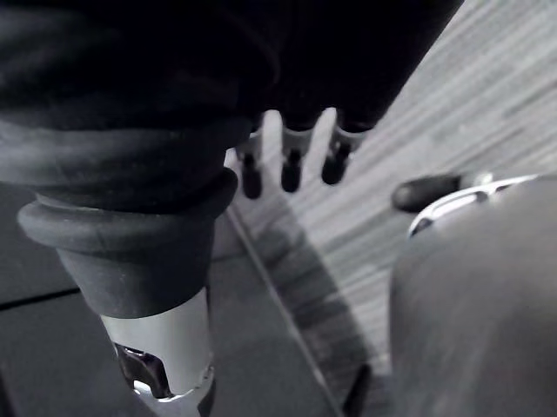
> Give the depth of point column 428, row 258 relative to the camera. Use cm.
It's 15.3 centimetres away.
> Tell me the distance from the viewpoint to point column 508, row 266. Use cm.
Maybe 10.9 centimetres.
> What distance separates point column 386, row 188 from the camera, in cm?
About 51.2 centimetres.
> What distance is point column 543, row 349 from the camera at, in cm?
Estimated at 7.0 centimetres.
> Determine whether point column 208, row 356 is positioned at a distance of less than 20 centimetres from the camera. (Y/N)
Y
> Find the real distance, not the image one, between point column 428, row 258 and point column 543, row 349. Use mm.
Estimated: 85 millimetres.
